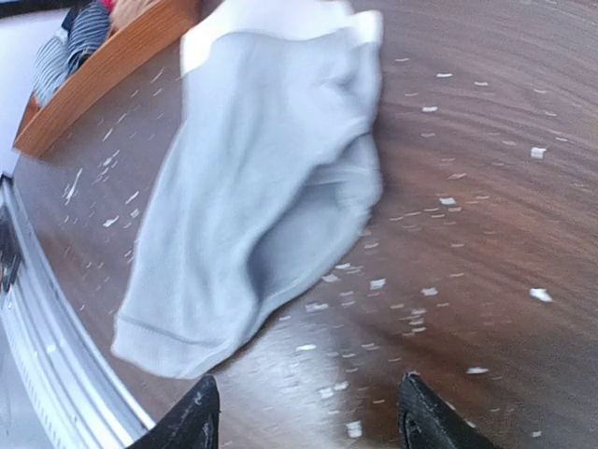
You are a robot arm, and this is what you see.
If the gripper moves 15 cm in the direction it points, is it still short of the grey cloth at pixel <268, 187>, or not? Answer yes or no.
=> No
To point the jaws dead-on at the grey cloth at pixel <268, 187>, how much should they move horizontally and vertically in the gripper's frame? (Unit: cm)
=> Go 1.9 cm to the left and 4.0 cm up.
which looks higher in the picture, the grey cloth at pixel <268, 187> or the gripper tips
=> In the picture, the grey cloth at pixel <268, 187> appears higher than the gripper tips.
